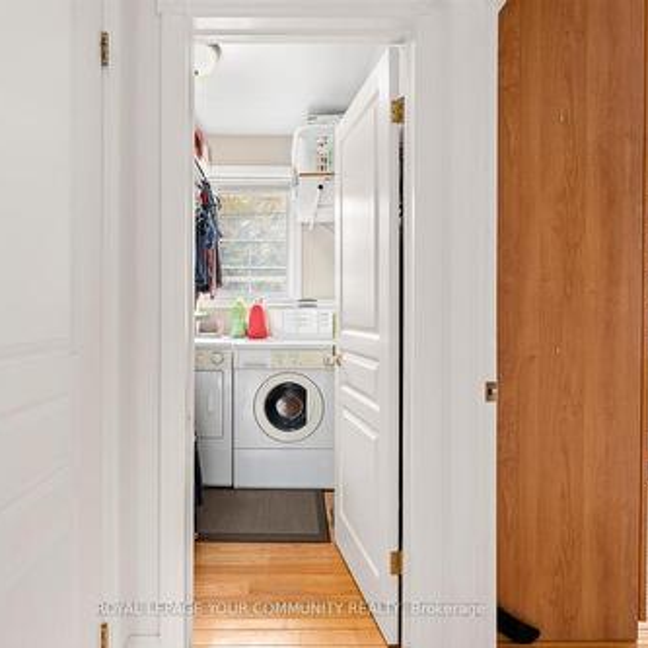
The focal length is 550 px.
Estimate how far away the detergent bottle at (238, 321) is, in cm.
374.6
